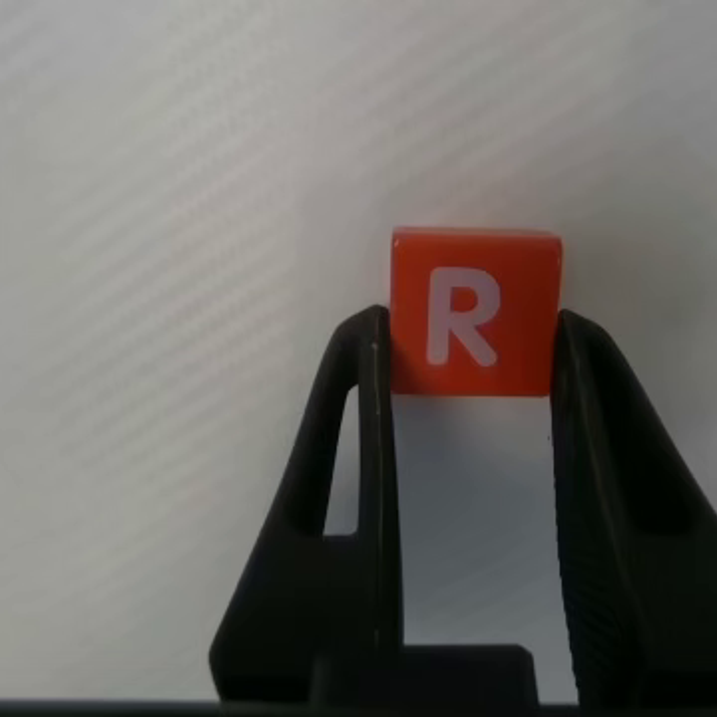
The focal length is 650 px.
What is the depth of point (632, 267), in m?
0.128
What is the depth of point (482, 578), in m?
0.146
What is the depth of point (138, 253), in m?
0.125
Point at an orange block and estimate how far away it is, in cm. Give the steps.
Location: (473, 275)
Endpoints: (390, 310), (556, 314)
Apparent size = sqrt((556 - 390)**2 + (314 - 310)**2) = 166 px
Actual size ~ 2.9 cm
Distance from the camera = focal length * actual size / apparent size = 650 * 2.9 / 166 = 11.4 cm
